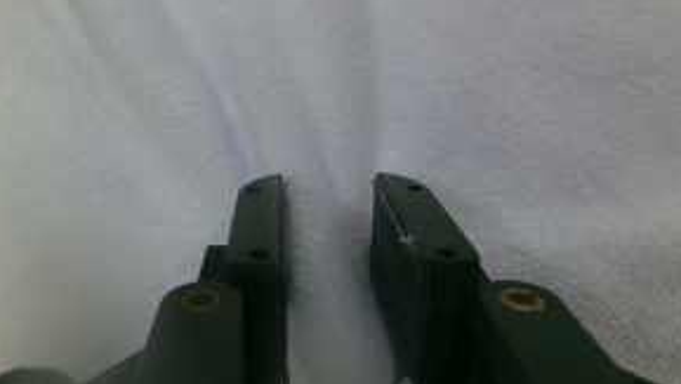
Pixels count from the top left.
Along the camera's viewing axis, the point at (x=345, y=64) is 14.0 centimetres out.
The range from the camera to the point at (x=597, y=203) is 11.3 centimetres.
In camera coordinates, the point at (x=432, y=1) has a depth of 14.6 centimetres.
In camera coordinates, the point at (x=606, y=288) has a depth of 10.4 centimetres.
